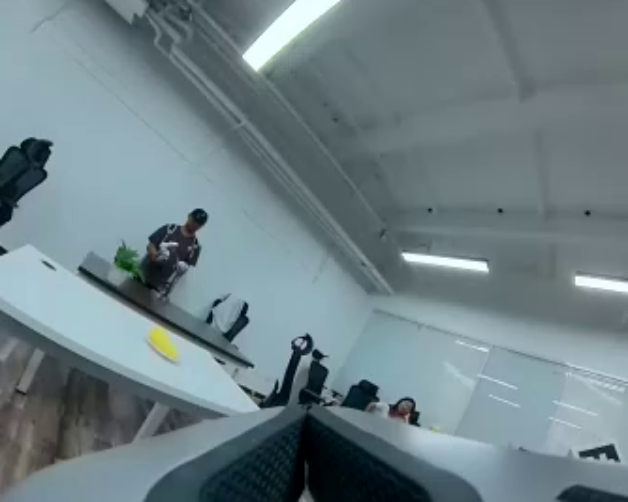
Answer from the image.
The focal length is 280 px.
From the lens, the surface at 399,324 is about 469 centimeters away.
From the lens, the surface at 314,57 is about 315 centimeters away.
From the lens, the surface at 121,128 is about 284 centimeters away.
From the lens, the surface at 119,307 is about 98 centimeters away.
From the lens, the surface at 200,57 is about 310 centimeters away.
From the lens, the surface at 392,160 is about 398 centimeters away.
